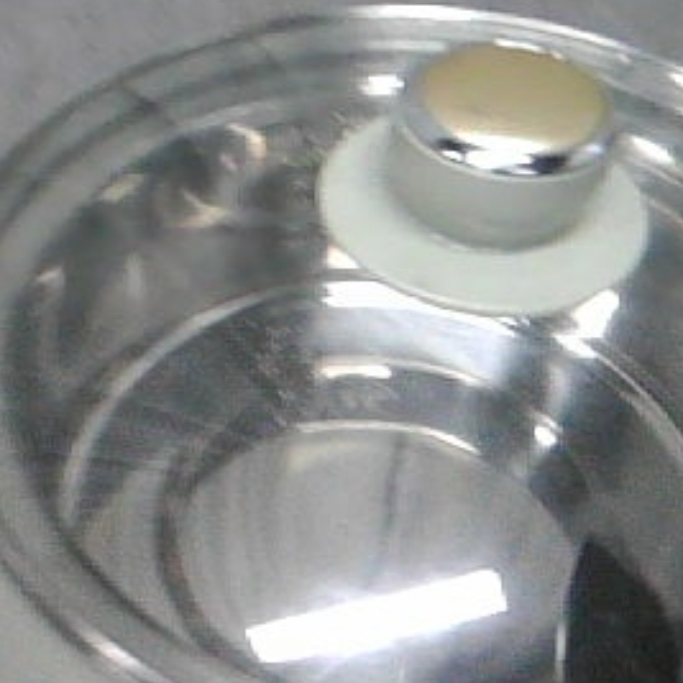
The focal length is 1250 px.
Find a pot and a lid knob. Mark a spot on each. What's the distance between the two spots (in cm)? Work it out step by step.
Pot: pixel (367, 236), depth ≈ 26.1 cm
Lid knob: pixel (497, 147), depth ≈ 24.2 cm
Gap across the image ≈ 2.8 cm
Depth gap = 26.1 - 24.2 = 1.9 cm
Total distance = sqrt(gap across the image^2 + depth gap^2) = sqrt(2.8^2 + 1.9^2) = 3.4 cm
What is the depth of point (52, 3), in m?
0.622
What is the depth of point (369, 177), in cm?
26.9
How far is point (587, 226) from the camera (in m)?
0.257
